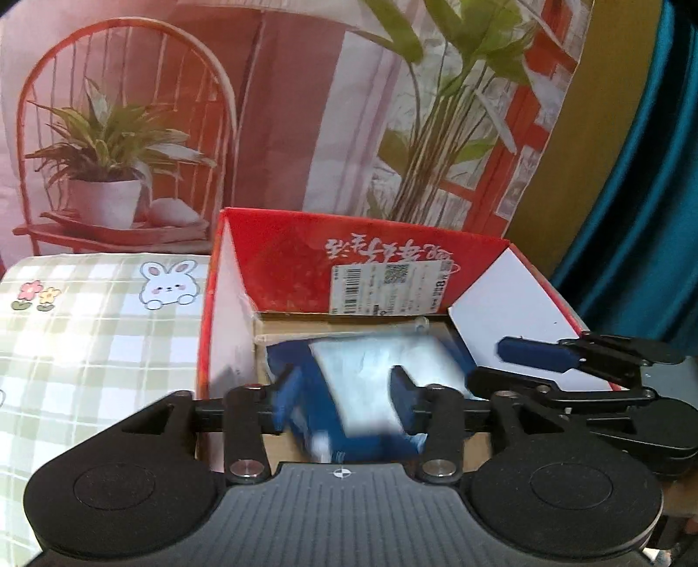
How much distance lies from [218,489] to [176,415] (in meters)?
0.035

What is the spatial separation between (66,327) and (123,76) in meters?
0.338

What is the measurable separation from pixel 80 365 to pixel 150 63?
15.05 inches

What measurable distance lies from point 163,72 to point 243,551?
0.487 m

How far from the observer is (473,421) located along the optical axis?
0.089 meters

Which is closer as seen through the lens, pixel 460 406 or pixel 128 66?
pixel 460 406

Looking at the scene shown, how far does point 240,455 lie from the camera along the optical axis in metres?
0.063

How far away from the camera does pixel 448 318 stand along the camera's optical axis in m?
0.393

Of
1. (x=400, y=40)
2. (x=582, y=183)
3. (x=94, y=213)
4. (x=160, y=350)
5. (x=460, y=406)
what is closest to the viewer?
(x=460, y=406)

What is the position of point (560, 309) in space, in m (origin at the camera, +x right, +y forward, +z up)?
(0.212, 0.266, -0.016)

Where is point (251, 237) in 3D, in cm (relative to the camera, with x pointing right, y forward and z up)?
(-7.9, 27.0, 4.7)

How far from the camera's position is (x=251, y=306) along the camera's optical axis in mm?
320

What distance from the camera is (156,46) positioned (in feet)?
0.925

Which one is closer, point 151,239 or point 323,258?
point 323,258

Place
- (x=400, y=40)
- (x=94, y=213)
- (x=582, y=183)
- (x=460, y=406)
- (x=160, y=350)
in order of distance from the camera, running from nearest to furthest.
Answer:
(x=460, y=406) → (x=160, y=350) → (x=400, y=40) → (x=94, y=213) → (x=582, y=183)

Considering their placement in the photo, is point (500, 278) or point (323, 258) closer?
point (323, 258)

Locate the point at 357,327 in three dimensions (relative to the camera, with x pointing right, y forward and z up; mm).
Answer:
(16, 355, -39)

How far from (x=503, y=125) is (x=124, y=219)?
641mm

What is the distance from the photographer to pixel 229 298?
226 millimetres

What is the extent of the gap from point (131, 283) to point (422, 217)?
0.459m

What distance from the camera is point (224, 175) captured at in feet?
1.440

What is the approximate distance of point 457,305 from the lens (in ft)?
1.231

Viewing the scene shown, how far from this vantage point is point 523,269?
0.316 m
